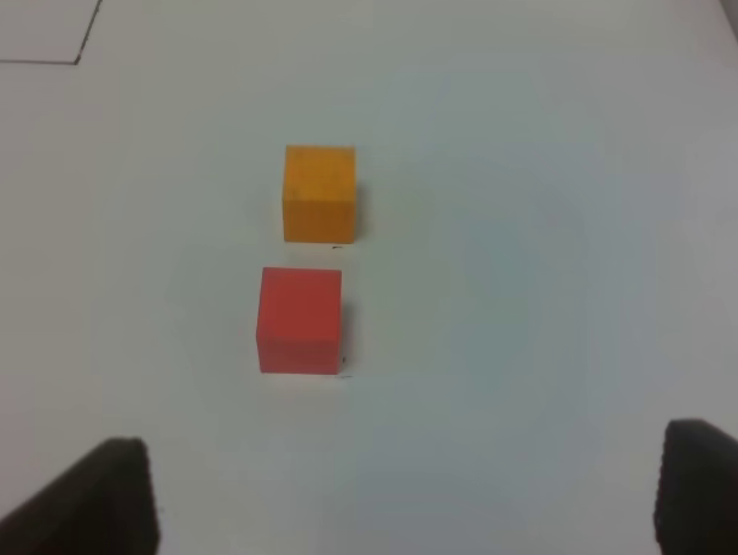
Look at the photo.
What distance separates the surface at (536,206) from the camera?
Somewhere near 18.9 inches.

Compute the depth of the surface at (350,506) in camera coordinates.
Depth: 13.8 inches.

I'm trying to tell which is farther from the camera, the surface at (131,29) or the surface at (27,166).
Probably the surface at (131,29).

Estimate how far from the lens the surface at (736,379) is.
It's 16.1 inches away.

